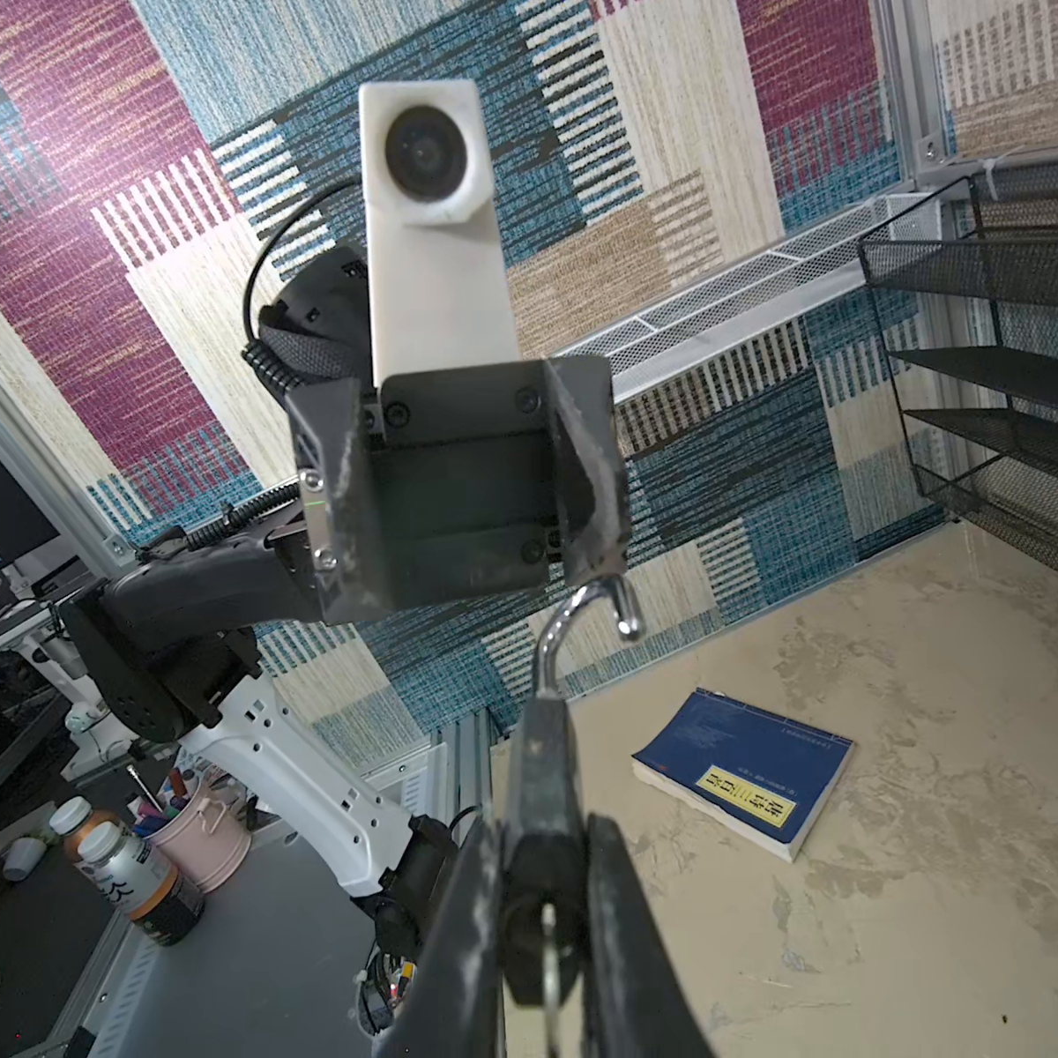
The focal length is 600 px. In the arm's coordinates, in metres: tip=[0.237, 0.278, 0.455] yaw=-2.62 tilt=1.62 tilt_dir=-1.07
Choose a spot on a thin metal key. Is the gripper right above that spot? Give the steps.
Thin metal key: pixel (552, 971)
Going straight down, the gripper lands at: (535, 862)
Gap right in the picture ≈ 0.005 m
Gap up in the picture ≈ -0.023 m
Picture right, in the arm's axes = (cos(yaw), sin(yaw)) = (cos(-2.62), sin(-2.62)) = (-0.867, -0.498)
Picture up, in the arm's axes = (-sin(yaw), cos(yaw)) = (0.498, -0.867)
Move = gap right × picture right + gap up × picture up = 0.005 × (-0.867, -0.498) + (-0.023) × (0.498, -0.867) = (-0.016, 0.017) m
Target = tip + move = (0.237, 0.278) + (-0.016, 0.017) = (0.221, 0.295) m
Distance to move = √((-0.016)² + 0.017²) = 0.023 m
Lined up (within 0.02 m)? 0.023 ≥ 0.02, so no
